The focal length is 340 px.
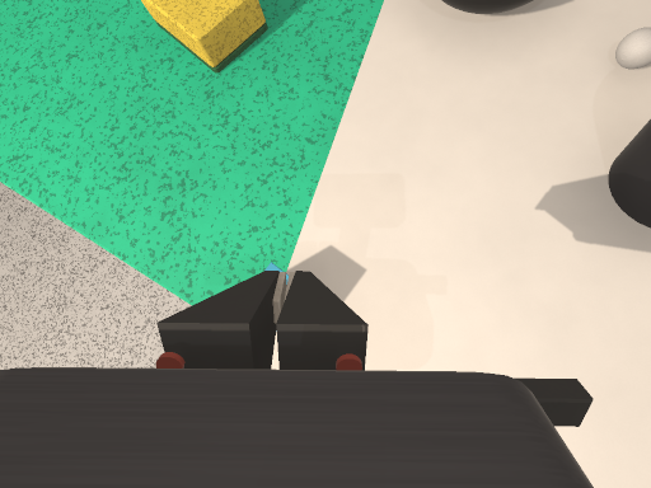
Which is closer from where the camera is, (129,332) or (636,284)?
(636,284)

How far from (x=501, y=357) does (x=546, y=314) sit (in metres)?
0.037

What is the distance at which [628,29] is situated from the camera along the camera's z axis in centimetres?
24.5

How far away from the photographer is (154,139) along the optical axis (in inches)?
11.21

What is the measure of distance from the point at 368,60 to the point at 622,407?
0.926ft

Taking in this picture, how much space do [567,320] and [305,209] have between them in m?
0.177

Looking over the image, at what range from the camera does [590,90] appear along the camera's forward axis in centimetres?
23.6

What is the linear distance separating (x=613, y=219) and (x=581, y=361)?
3.56 inches

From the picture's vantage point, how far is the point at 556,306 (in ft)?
0.656

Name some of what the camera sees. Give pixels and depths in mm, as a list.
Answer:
- sponge (210, 27): 263 mm

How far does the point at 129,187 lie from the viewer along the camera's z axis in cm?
27.5

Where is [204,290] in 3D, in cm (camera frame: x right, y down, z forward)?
(-8.6, 3.3, 23.9)

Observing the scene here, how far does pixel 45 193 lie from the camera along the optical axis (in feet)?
0.939

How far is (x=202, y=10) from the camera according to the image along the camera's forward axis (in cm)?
26.8

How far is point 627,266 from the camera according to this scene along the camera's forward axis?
0.200 m

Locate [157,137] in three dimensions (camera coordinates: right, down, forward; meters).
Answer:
(-0.142, -0.089, 0.285)

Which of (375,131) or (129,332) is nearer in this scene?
(375,131)

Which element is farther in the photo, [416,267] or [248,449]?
[416,267]
